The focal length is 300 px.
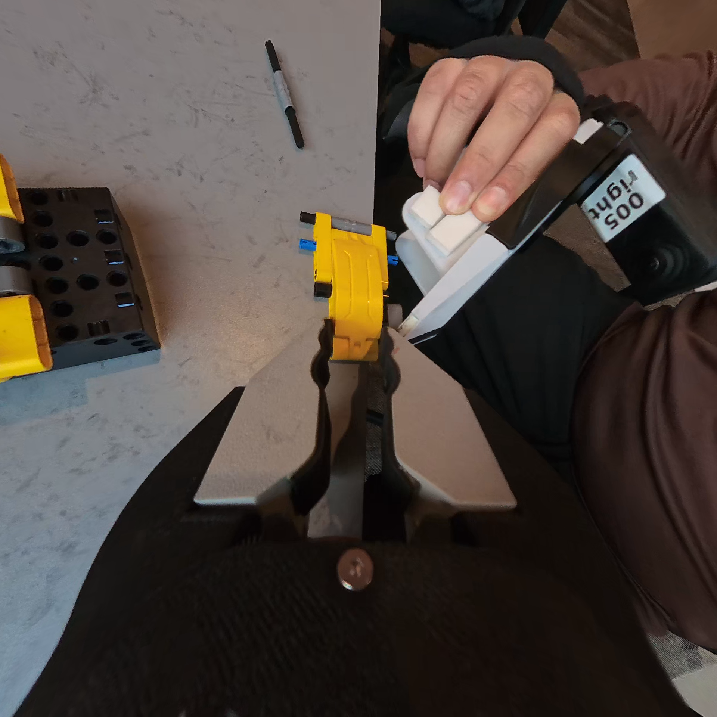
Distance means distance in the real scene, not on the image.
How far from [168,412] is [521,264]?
14.77 inches

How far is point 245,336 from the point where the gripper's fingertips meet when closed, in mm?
54

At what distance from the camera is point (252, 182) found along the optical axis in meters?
0.158

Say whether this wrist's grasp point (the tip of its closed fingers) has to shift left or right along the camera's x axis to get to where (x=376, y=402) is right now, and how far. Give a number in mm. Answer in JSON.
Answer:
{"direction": "right", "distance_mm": 54}

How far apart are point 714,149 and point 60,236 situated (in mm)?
418

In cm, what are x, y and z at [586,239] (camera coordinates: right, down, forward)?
(110.0, -57.6, 145.2)

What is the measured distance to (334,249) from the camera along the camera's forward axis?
5.70 inches

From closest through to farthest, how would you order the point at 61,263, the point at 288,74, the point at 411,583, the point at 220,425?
the point at 411,583 < the point at 220,425 < the point at 61,263 < the point at 288,74

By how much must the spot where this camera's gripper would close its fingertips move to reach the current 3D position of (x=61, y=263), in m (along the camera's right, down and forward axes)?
(-0.100, -0.017, -0.050)

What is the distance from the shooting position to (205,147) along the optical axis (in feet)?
0.501

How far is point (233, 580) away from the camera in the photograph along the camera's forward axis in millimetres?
48

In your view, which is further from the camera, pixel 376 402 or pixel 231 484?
pixel 376 402

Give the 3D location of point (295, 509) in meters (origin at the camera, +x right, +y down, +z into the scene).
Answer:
(-0.015, 0.036, 0.071)

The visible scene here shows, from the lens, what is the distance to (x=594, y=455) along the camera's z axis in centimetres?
29.6

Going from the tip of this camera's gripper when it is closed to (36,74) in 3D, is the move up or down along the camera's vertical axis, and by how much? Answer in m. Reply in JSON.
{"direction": "up", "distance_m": 0.110}

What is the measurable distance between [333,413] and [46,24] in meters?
0.224

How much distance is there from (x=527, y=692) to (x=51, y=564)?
140 millimetres

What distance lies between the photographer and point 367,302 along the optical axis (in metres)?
0.140

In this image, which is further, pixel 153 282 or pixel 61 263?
pixel 153 282

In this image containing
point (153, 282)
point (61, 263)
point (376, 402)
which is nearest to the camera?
point (61, 263)

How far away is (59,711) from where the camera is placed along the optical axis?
0.038 m

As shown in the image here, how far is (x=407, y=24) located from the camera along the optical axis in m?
0.674

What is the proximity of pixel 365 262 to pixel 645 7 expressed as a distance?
155.58 inches

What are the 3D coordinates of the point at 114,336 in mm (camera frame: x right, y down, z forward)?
(-82, -7, 101)

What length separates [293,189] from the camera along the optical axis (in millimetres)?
165

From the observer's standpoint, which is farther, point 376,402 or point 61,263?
point 376,402

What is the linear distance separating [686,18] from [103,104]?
12.183 feet
